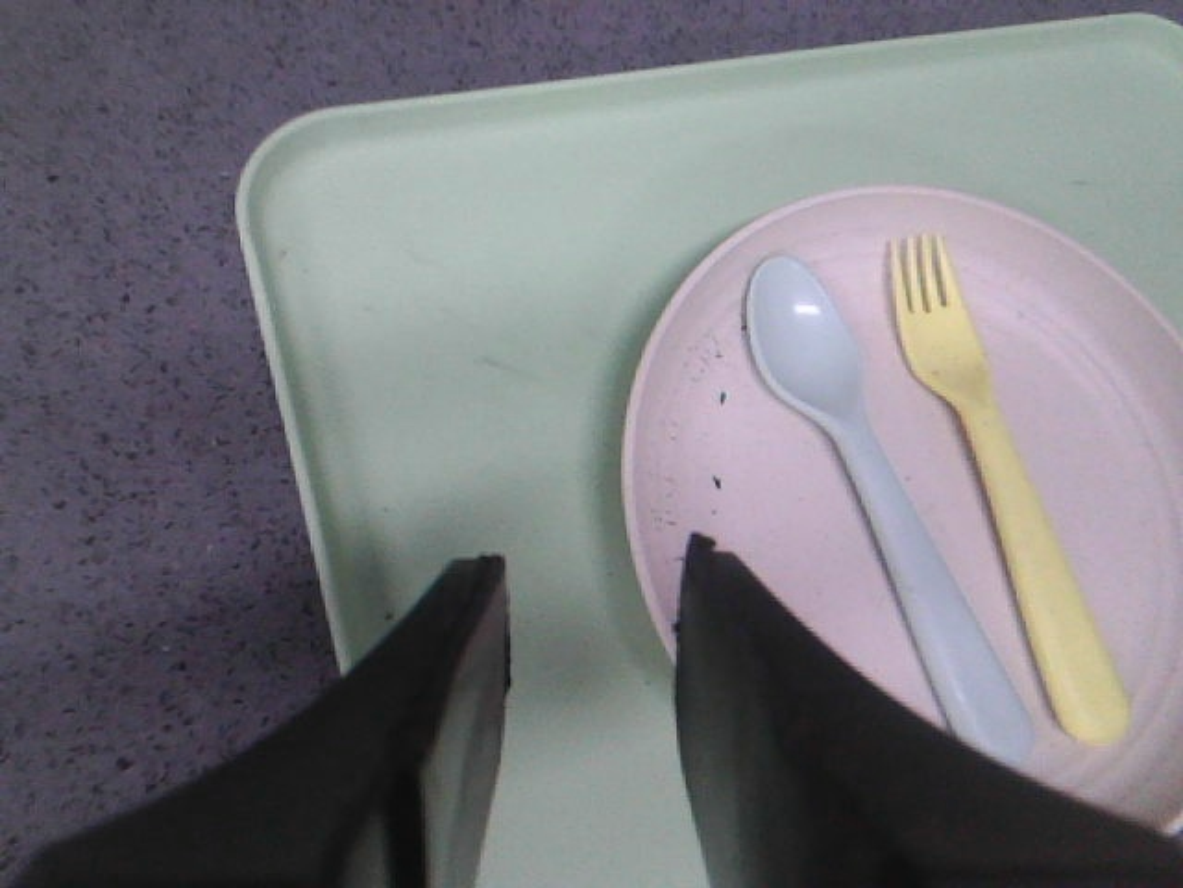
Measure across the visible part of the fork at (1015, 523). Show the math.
Physical size ~ 15.9 cm
Edge pixels: (902, 242), (1103, 742)
Size in pixels = sqrt((1103 - 902)**2 + (742 - 242)**2) = 539 px
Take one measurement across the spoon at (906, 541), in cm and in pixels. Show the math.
Physical size ~ 15.8 cm
Edge pixels: (758, 266), (1023, 758)
Size in pixels = sqrt((1023 - 758)**2 + (758 - 266)**2) = 559 px
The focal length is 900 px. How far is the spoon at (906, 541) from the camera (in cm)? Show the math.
Distance from the camera = focal length * physical size / size in pixels = 900 * 15.8 / 559 = 25.4 cm
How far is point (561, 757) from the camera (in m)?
0.237
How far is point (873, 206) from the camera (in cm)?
29.2
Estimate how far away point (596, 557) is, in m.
0.256
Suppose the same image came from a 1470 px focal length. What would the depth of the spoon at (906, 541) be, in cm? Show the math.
Distance from the camera = focal length * physical size / size in pixels = 1470 * 15.8 / 559 = 41.5 cm
